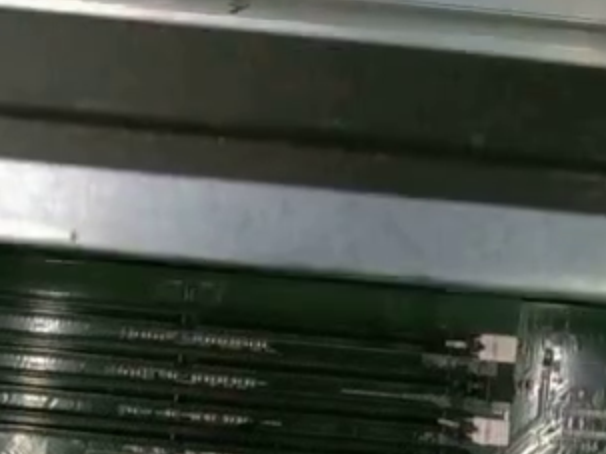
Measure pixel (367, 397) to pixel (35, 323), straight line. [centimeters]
Somewhere around 9.0 centimeters.

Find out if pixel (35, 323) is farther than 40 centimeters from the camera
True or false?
false

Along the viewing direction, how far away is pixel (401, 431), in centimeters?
Maybe 20.7 centimeters.

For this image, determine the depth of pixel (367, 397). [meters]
0.207 meters.

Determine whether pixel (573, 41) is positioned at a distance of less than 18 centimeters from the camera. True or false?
false

